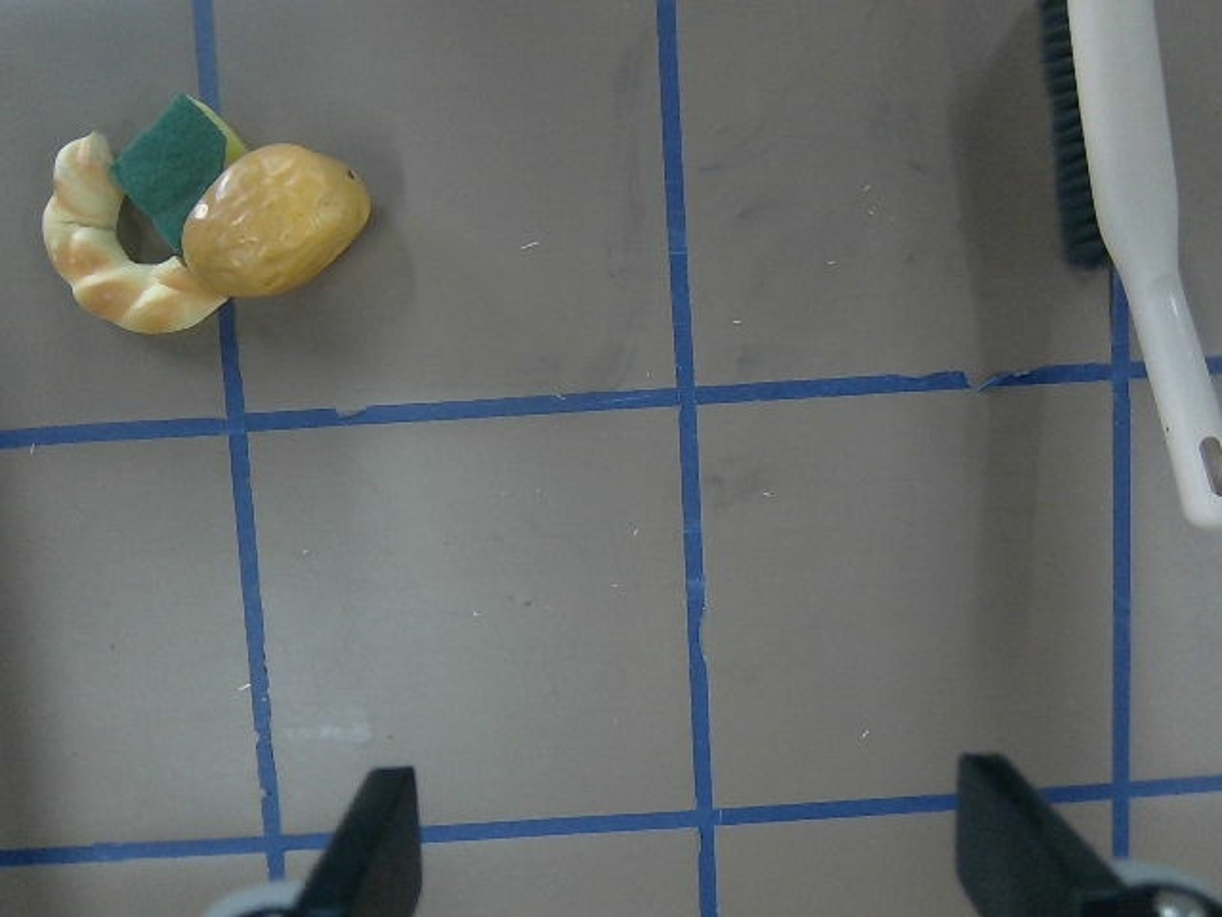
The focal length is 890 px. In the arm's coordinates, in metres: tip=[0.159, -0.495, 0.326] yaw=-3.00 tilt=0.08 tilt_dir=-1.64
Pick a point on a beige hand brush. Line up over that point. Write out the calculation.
Beige hand brush: at (1144, 228)
Going straight down, the gripper lands at: (632, 553)
Error right in the picture ~ 0.247 m
Error up in the picture ~ 0.160 m
Picture right, in the arm's axes = (cos(yaw), sin(yaw)) = (cos(-3.00), sin(-3.00)) = (-0.990, -0.141)
Picture up, in the arm's axes = (-sin(yaw), cos(yaw)) = (0.141, -0.990)
Move = error right * picture right + error up * picture up = 0.247 * (-0.990, -0.141) + 0.160 * (0.141, -0.990) = (-0.222, -0.193) m
Target = tip + move = (0.159, -0.495) + (-0.222, -0.193) = (-0.063, -0.688) m
Distance to move = sqrt((-0.222)**2 + (-0.193)**2) = 0.294 m
Lined up before moving (within 0.02 m)? 0.294 >= 0.02, so no
